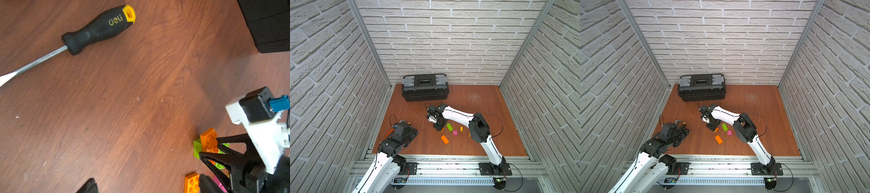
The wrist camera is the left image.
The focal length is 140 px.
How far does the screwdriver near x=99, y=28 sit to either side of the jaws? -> left by 5.7 centimeters
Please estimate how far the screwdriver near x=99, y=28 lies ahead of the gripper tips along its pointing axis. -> 11.1 centimeters
